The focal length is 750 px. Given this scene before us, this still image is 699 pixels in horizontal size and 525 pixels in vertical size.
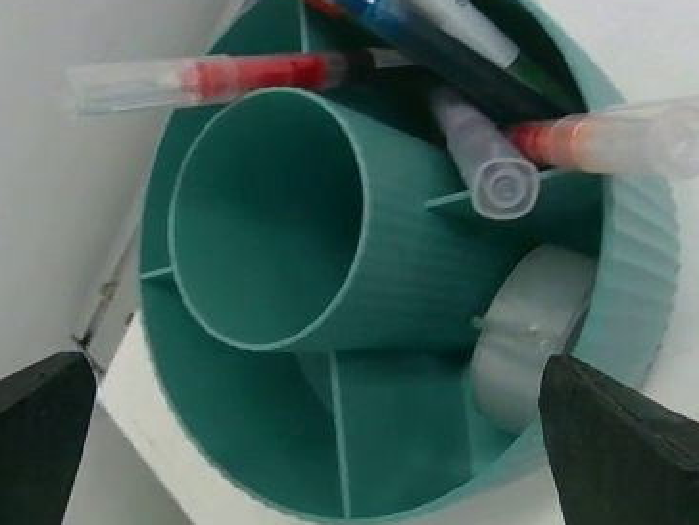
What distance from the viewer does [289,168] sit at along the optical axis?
207 mm

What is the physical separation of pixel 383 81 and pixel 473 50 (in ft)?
0.098

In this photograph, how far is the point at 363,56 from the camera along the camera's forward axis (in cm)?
20.1

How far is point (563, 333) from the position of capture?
17.3cm

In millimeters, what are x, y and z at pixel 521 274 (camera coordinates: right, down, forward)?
(42, 3, 184)

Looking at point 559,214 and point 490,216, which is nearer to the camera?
point 490,216

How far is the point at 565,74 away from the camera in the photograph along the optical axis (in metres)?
0.179

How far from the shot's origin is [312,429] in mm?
232

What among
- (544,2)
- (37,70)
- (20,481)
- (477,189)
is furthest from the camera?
(37,70)

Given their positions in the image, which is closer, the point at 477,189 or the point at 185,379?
the point at 477,189

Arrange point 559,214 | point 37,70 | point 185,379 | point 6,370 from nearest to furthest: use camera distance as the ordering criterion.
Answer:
point 559,214 → point 185,379 → point 37,70 → point 6,370

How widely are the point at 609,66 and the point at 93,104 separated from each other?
0.167 m

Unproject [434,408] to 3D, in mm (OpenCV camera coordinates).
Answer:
(24, 42, 214)

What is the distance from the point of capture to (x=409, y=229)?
0.554ft

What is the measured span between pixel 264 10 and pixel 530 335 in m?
0.121

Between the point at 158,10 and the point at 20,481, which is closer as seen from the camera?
the point at 20,481

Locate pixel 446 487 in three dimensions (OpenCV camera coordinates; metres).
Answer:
(0.026, 0.060, 0.200)

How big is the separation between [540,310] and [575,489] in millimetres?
55

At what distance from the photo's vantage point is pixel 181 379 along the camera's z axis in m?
0.224

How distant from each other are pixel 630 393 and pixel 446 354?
107 millimetres

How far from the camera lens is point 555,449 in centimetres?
14.1

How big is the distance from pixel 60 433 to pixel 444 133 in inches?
4.28

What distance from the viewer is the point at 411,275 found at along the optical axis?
0.175m
